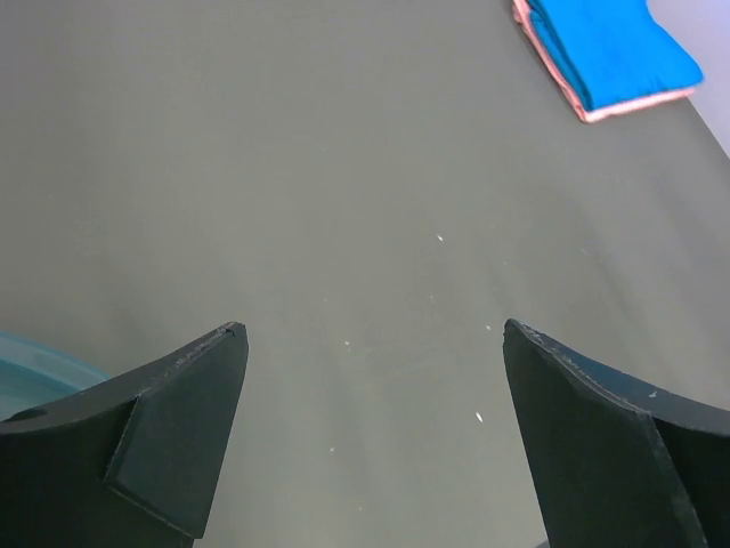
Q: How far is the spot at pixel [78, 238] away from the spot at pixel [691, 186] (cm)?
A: About 74.7 cm.
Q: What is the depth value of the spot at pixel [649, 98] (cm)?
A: About 62.4 cm.
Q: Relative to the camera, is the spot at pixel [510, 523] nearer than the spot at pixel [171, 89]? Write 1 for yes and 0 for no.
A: 1
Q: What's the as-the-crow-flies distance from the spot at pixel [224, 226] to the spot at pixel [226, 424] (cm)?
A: About 32.5 cm.
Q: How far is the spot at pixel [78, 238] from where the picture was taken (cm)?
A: About 38.8 cm.
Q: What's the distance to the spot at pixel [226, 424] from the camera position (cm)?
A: About 12.9 cm.
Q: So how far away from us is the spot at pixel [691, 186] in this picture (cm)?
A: About 61.5 cm.
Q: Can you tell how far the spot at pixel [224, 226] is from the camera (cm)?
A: About 42.5 cm.
